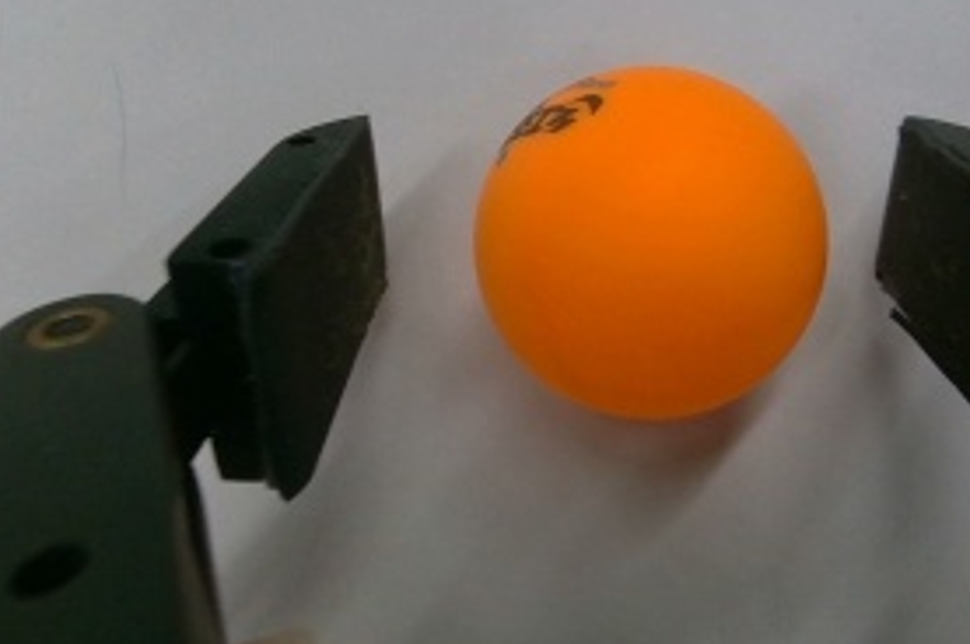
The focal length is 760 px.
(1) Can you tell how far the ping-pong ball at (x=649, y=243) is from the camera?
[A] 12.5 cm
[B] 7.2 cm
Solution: B
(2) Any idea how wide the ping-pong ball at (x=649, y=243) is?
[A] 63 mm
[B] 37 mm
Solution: B
